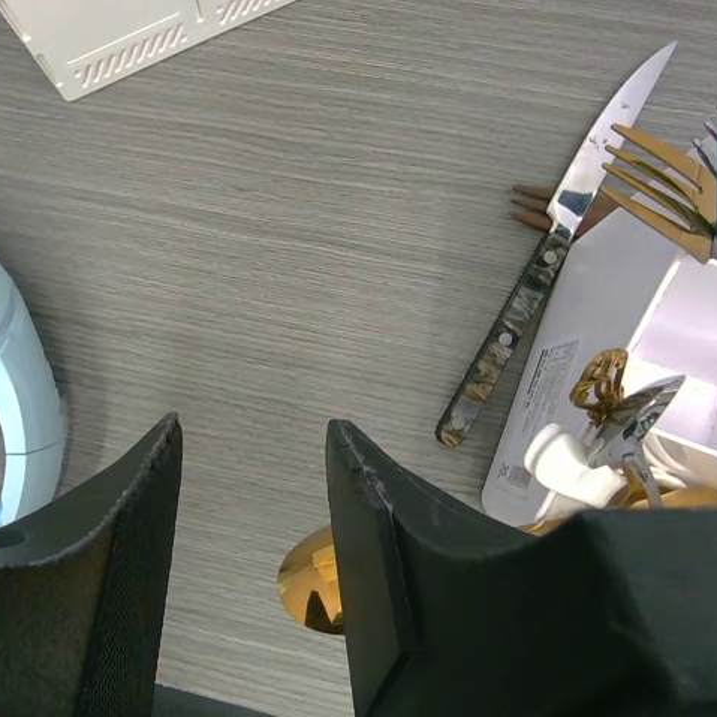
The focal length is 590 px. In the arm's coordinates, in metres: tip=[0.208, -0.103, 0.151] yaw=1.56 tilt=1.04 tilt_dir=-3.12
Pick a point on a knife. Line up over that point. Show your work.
Knife: pixel (586, 174)
Spot straight below the gripper: (276, 443)
Offset right in the picture ≈ 0.154 m
Offset up in the picture ≈ 0.131 m
Picture right, in the arm's axes = (cos(yaw), sin(yaw)) = (cos(1.56), sin(1.56)) = (0.011, 1.000)
Picture up, in the arm's axes = (-sin(yaw), cos(yaw)) = (-1.000, 0.011)
Move = offset right * picture right + offset up * picture up = 0.154 * (0.011, 1.000) + 0.131 * (-1.000, 0.011) = (-0.129, 0.155) m
New position = tip + move = (0.208, -0.103) + (-0.129, 0.155) = (0.079, 0.052) m
Length of the move = sqrt((-0.129)^2 + 0.155^2) = 0.202 m
Lined up already (within 0.02 m)? 0.202 >= 0.02, so no
